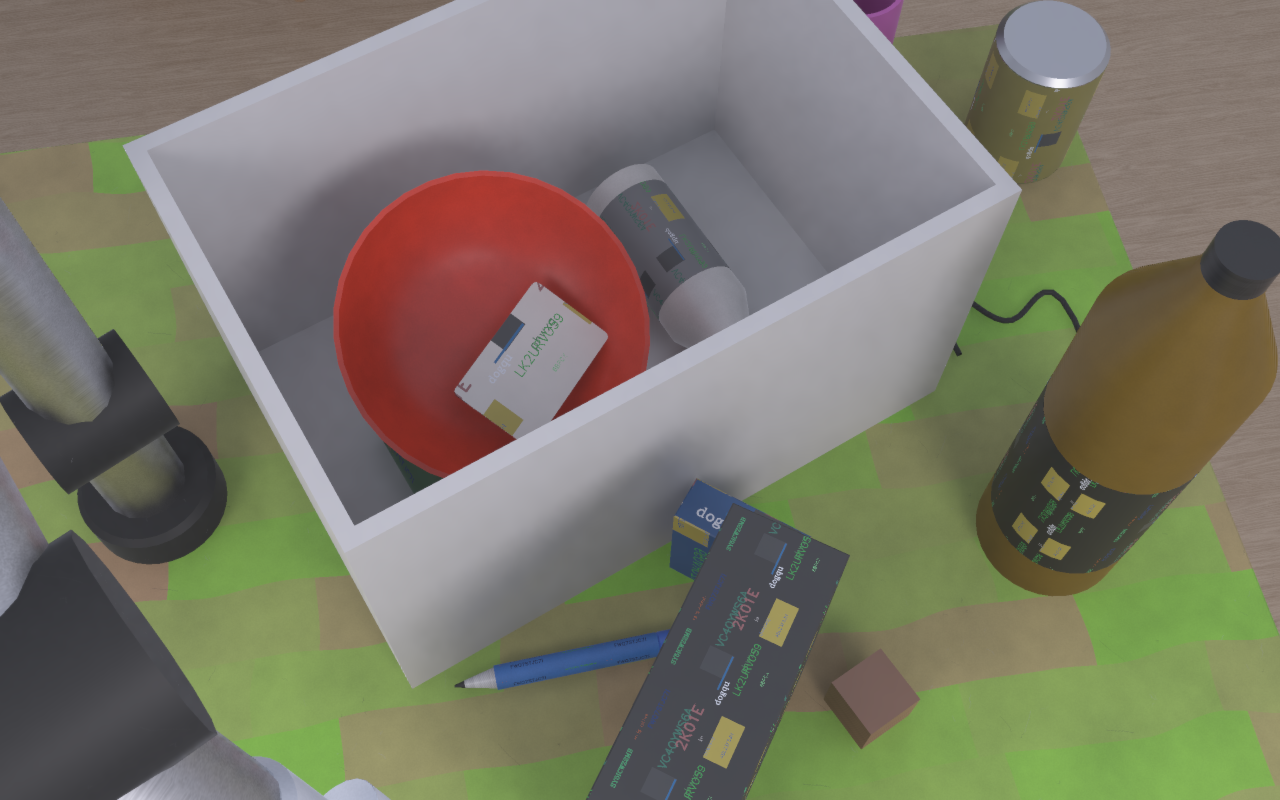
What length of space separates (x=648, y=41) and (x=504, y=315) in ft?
0.661

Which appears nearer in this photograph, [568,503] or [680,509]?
[568,503]

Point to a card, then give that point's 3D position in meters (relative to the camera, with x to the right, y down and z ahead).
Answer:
(531, 363), at (-0.062, -0.021, 0.785)

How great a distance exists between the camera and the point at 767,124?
0.906 meters

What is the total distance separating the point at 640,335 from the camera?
2.588 feet

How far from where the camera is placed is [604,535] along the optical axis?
0.772 meters

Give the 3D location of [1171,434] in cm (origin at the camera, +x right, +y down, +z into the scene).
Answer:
(24.5, 1.6, 63.6)

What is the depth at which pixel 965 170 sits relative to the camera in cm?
72.1

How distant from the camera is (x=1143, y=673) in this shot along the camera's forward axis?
811 mm

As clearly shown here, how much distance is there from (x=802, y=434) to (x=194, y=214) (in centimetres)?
36.9

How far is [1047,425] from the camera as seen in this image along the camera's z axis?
711 millimetres

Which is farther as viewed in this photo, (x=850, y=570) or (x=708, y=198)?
(x=708, y=198)

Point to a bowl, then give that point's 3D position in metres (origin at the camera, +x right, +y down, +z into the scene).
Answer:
[460, 297], at (-0.105, -0.060, 0.804)

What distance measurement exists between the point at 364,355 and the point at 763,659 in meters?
0.292

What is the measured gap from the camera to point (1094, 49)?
0.887m

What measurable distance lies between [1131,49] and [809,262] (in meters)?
1.479

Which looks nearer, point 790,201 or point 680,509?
point 680,509

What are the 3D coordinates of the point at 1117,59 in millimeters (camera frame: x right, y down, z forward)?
(751, -535, 2167)

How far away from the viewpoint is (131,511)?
2.634 ft
